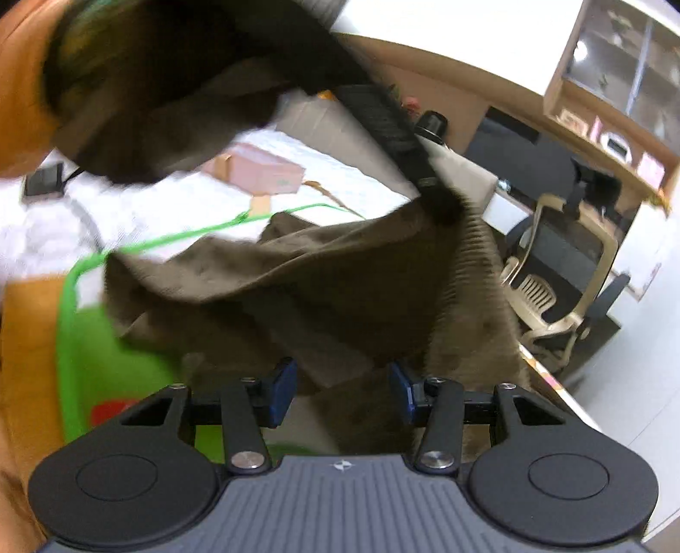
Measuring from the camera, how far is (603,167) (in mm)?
1420

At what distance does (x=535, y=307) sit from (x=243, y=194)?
1.151 metres

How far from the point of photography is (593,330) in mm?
1283

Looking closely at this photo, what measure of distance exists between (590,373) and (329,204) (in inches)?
57.05

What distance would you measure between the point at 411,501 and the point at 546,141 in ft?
6.926

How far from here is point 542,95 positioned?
1.202 meters

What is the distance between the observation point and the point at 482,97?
1757 mm

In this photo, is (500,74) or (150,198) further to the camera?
(500,74)

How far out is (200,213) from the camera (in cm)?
40.7

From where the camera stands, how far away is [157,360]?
0.593 feet

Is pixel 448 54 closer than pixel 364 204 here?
No

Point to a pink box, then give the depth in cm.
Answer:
(256, 172), 56.4 cm

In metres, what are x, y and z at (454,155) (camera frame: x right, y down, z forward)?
(0.566, -0.609, 1.466)

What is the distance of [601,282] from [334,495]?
126.3cm

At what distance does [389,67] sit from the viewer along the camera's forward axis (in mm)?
2102

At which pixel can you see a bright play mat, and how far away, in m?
(106,355), 0.162 m

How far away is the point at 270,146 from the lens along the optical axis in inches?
50.21

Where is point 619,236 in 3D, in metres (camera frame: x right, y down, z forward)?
(1.630, -0.260, 1.351)

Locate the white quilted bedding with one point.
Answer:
(136, 213)

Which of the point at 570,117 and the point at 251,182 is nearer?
the point at 251,182
